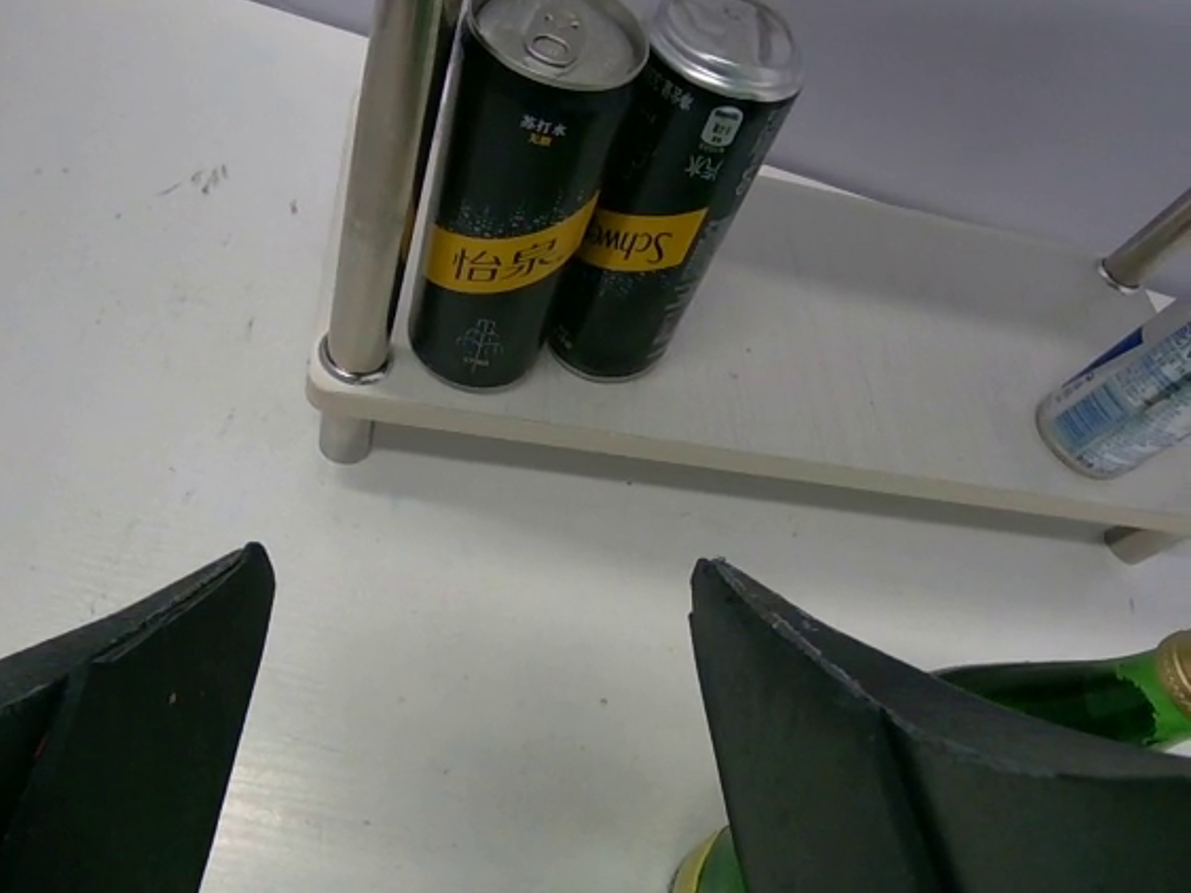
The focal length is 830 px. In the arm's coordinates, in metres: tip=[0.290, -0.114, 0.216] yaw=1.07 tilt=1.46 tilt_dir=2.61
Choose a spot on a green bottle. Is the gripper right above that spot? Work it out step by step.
Green bottle: at (1132, 701)
Where the gripper would land: (346, 801)
Error right in the image ≈ 0.202 m
Error up in the image ≈ 0.009 m
Image right, in the arm's axes = (cos(yaw), sin(yaw)) = (cos(1.07), sin(1.07)) = (0.480, 0.877)
Image up, in the arm's axes = (-sin(yaw), cos(yaw)) = (-0.877, 0.480)
Move = error right * image right + error up * image up = 0.202 * (0.480, 0.877) + 0.009 * (-0.877, 0.480) = (0.089, 0.181) m
New position = tip + move = (0.290, -0.114) + (0.089, 0.181) = (0.379, 0.067) m
Length of the move = sqrt(0.089^2 + 0.181^2) = 0.202 m
Lined up (within 0.02 m)? 0.202 >= 0.02, so no
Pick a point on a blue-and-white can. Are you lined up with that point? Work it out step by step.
Blue-and-white can: at (1122, 411)
Where the gripper would land: (346, 801)
Error right in the image ≈ 0.324 m
Error up in the image ≈ 0.170 m
Image right, in the arm's axes = (cos(yaw), sin(yaw)) = (cos(1.07), sin(1.07)) = (0.480, 0.877)
Image up, in the arm's axes = (-sin(yaw), cos(yaw)) = (-0.877, 0.480)
Move = error right * image right + error up * image up = 0.324 * (0.480, 0.877) + 0.170 * (-0.877, 0.480) = (0.006, 0.366) m
New position = tip + move = (0.290, -0.114) + (0.006, 0.366) = (0.296, 0.252) m
Length of the move = sqrt(0.006^2 + 0.366^2) = 0.366 m
Lined up (within 0.02 m)? 0.366 >= 0.02, so no
